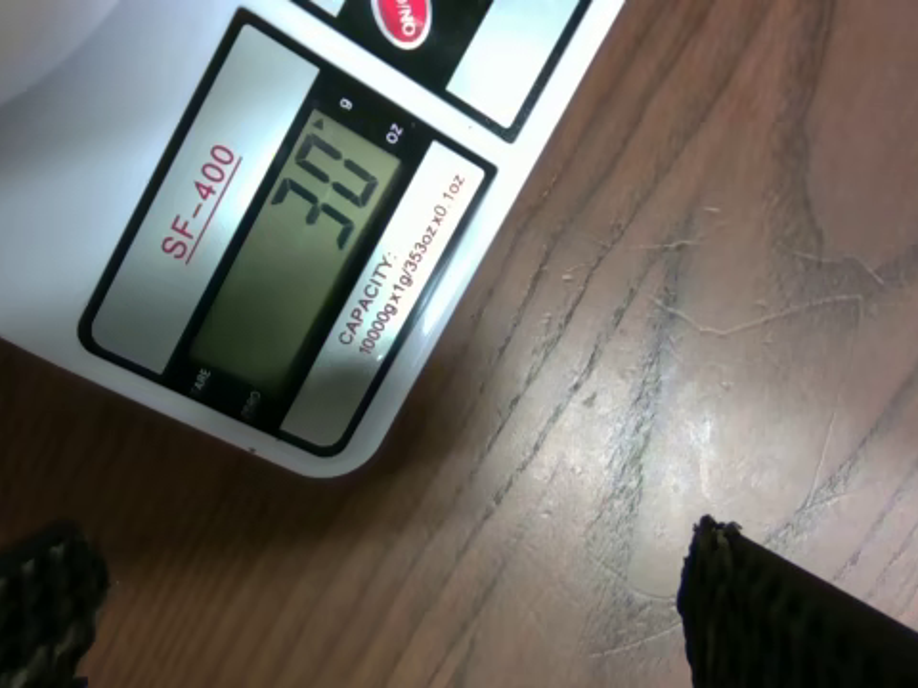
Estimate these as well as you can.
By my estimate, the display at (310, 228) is 5 in from the camera.
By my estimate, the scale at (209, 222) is 5 in from the camera.
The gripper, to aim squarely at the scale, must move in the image up.
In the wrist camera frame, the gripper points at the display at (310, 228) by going up.
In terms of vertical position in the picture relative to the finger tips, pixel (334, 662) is further down.
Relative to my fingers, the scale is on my left.
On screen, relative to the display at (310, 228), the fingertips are lower.
